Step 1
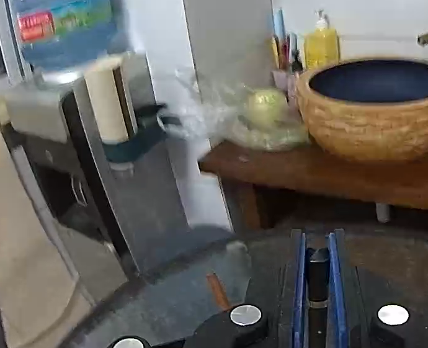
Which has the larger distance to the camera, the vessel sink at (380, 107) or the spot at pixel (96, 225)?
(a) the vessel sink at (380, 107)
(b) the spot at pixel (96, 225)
b
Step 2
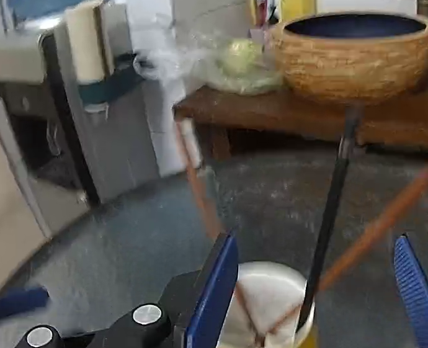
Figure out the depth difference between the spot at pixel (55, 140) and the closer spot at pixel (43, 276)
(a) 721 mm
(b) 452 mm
b
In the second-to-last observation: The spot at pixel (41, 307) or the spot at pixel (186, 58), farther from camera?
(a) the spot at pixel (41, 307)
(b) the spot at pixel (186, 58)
a
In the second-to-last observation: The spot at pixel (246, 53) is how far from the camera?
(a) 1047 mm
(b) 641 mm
a
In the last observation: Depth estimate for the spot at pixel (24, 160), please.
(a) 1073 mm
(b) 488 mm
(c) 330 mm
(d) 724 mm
a
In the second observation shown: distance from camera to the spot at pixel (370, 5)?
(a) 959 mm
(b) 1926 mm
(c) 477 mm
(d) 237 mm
a
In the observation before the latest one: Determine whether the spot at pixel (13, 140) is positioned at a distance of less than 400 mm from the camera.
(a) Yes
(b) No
b
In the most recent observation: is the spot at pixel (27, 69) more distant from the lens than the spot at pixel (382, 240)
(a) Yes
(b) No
a
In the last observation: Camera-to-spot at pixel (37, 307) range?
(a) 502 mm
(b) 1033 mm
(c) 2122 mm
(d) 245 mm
d
